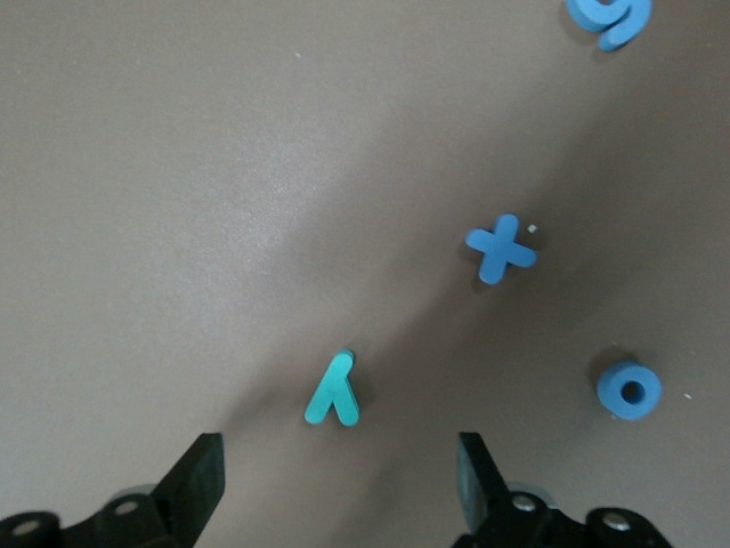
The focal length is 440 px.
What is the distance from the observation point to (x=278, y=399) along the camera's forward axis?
198 millimetres

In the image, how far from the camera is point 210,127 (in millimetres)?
183

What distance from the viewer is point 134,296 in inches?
7.54

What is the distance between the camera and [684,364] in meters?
0.20

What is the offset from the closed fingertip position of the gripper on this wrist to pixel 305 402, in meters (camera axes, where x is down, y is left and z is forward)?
(-0.007, 0.018, 0.034)

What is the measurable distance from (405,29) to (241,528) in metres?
0.23

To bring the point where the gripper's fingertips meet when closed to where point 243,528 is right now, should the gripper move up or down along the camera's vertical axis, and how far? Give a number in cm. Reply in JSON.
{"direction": "down", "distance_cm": 5.5}

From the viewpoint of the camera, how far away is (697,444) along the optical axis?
0.668 feet

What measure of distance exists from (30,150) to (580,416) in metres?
0.27

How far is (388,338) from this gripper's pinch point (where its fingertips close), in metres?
0.05

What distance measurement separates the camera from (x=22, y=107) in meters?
0.18

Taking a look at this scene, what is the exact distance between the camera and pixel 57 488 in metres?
0.20

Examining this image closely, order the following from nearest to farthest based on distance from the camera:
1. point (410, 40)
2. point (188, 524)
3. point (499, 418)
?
point (188, 524) → point (410, 40) → point (499, 418)

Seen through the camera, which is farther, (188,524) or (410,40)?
(410,40)

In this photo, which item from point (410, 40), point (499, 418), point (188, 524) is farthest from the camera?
point (499, 418)

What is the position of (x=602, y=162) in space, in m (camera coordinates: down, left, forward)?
(-0.049, -0.100, 0.187)

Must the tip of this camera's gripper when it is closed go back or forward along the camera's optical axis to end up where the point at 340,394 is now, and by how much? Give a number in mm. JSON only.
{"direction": "forward", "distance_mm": 27}

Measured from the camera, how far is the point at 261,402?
198mm

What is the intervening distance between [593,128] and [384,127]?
0.09m

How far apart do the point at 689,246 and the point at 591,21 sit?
104mm

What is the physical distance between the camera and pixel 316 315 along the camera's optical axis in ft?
0.64

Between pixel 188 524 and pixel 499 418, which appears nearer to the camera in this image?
pixel 188 524

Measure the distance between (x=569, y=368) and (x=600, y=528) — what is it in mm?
110

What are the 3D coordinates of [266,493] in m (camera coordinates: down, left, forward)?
(0.100, 0.047, 0.204)

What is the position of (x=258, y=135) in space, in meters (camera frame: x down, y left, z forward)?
(-0.060, 0.046, 0.184)

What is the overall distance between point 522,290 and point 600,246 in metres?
0.04
